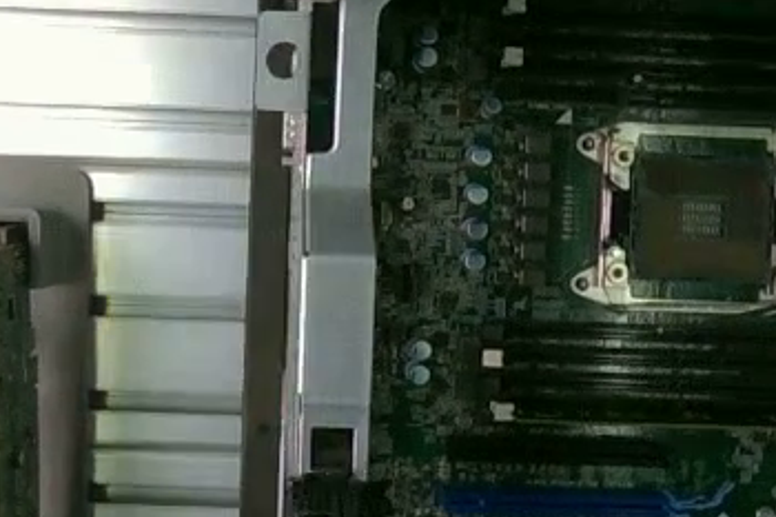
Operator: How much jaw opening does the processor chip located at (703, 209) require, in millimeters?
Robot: ~58 millimeters
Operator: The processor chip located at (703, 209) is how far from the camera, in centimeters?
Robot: ~35.0 centimeters
